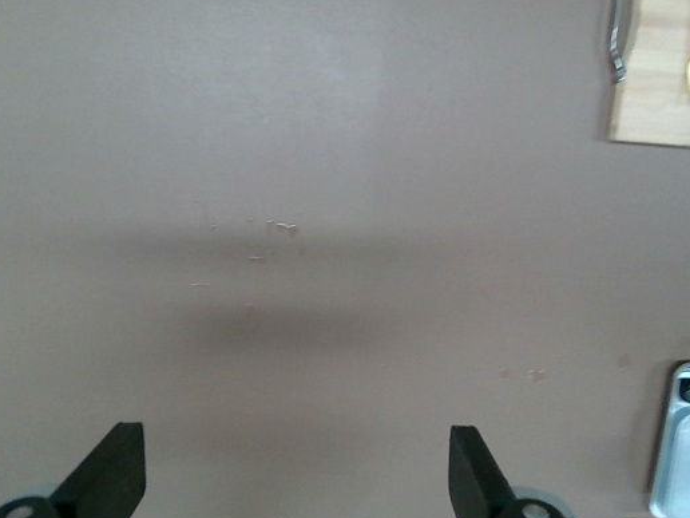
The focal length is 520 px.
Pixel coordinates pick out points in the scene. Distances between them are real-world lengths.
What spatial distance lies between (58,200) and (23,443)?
10.64 inches

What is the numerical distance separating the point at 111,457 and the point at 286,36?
448 mm

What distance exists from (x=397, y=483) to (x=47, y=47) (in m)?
0.594

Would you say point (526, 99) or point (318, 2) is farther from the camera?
point (526, 99)

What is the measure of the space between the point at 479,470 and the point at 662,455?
0.643 meters

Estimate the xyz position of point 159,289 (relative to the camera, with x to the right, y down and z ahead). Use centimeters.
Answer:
(-19.2, 3.2, 53.3)

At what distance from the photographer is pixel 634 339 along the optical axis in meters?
0.614

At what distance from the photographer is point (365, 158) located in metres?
0.528

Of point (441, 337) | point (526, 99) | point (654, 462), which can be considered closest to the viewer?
point (526, 99)

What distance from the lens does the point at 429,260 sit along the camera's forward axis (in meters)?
0.562

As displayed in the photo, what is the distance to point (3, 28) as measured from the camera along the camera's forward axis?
0.459 m

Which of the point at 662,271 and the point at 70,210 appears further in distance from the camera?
the point at 662,271

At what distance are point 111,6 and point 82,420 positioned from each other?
1.394 ft

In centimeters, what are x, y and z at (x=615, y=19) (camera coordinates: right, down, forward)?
(27.5, -24.4, 52.2)

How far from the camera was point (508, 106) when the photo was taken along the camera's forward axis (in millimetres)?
533

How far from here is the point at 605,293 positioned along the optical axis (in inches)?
23.46

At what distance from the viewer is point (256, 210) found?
52.7 cm

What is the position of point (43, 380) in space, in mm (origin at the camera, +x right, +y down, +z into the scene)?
(-319, 128, 540)

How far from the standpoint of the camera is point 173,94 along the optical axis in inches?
19.33

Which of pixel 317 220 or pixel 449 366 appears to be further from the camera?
pixel 449 366

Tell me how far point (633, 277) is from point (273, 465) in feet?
1.514

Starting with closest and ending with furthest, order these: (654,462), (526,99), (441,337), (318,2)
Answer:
(318,2) < (526,99) < (441,337) < (654,462)

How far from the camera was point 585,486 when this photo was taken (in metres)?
0.653
